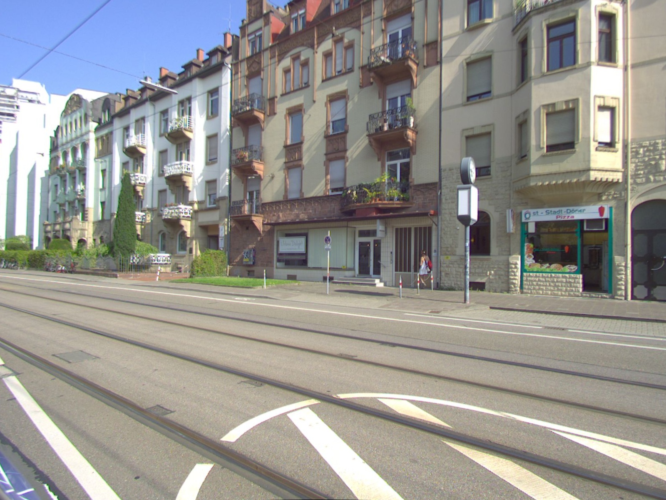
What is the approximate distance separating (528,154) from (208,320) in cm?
1389

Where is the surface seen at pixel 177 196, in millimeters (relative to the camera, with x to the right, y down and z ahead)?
(-13157, -4414, 34714)

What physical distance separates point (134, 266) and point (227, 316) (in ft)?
88.2

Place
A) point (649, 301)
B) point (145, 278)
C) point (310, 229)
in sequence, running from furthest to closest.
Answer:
point (145, 278)
point (310, 229)
point (649, 301)

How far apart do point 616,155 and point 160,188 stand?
33634 millimetres

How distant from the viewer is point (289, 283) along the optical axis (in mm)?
22161

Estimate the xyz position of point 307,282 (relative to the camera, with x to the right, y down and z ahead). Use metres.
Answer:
(-1.55, 1.91, 25.27)

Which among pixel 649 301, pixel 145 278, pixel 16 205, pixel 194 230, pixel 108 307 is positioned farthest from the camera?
pixel 16 205

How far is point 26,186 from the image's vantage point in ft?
213

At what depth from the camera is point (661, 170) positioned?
15.1 meters

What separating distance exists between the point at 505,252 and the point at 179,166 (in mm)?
25252

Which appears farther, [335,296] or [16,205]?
[16,205]

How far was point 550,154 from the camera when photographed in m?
16.2

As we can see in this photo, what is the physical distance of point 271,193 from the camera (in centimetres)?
2769

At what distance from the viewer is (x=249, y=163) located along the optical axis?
27.7 metres

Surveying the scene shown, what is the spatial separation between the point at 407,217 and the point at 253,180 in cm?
1285

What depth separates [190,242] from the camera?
108ft

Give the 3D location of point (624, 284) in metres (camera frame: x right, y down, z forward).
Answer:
(10.64, 1.23, 15.48)

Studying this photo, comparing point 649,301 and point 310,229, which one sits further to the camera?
point 310,229

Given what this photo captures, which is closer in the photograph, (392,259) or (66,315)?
(66,315)

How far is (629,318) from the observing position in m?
12.0

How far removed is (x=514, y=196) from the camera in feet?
59.0

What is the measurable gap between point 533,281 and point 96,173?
1792 inches
